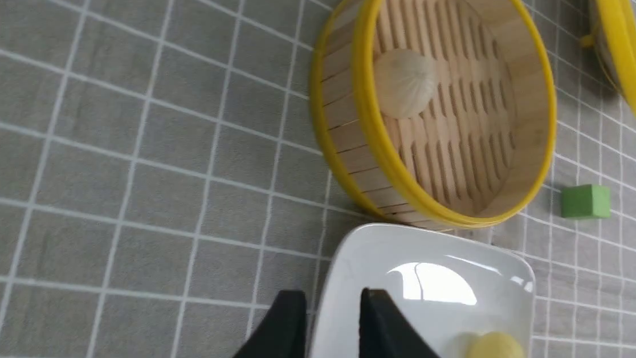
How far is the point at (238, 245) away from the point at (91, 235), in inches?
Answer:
My estimate is 3.7 inches.
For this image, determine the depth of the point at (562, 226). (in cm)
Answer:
57.6 centimetres.
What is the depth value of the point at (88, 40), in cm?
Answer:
31.2 centimetres or so.
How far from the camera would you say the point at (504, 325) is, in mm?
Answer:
479 millimetres or so.
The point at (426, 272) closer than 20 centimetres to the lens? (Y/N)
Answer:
N
